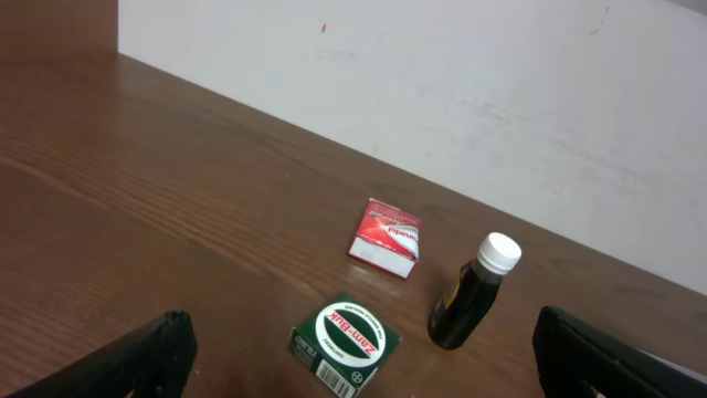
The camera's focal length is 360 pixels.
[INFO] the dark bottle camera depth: 30.1 cm
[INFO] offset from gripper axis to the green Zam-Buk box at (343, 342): left by 1.0 cm, down by 13.3 cm
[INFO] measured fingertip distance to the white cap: 21.3 cm
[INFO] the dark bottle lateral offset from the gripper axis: right by 8.7 cm
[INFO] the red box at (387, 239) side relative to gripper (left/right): right
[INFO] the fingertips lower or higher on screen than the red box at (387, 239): lower
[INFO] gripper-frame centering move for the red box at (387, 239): right by 3.1 cm, down by 12.8 cm
